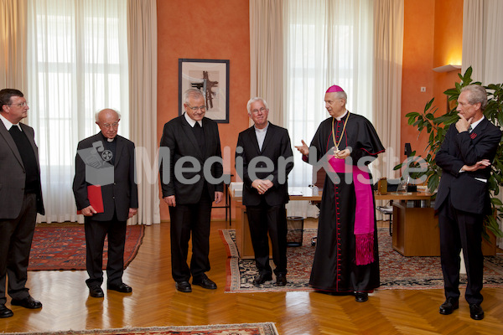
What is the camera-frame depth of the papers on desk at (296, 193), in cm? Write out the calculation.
Opposite edges: (288, 193), (302, 193)
Actual span parallel to the image plane ≈ 16.8 cm
Span in the image = 302 − 288 = 14 px
Focal length ≈ 480 px
Depth = focal length × actual span ÷ span in the image = 480 × 16.8 ÷ 14 = 576.0 cm
